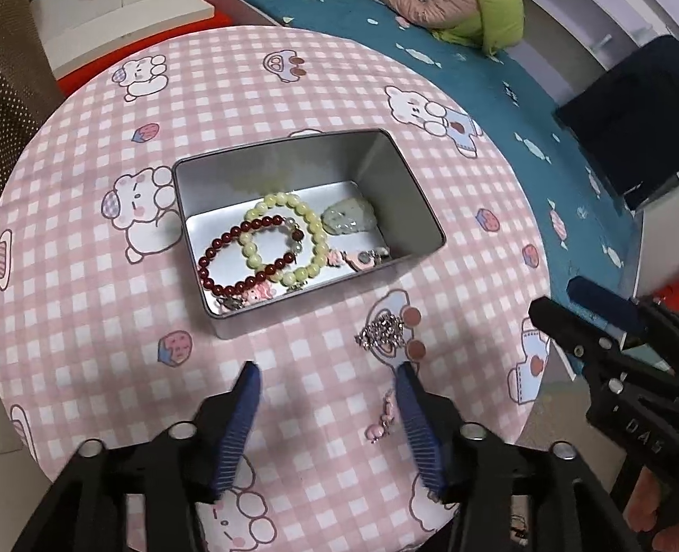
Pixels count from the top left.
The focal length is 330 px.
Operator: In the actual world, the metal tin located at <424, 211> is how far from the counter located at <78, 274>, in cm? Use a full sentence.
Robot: A straight line from the metal tin located at <424, 211> to the counter located at <78, 274> would be 24.6 cm long.
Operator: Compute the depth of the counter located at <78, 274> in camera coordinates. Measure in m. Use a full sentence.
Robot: The depth of the counter located at <78, 274> is 0.178 m.
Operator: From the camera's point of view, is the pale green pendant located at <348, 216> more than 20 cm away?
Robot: yes
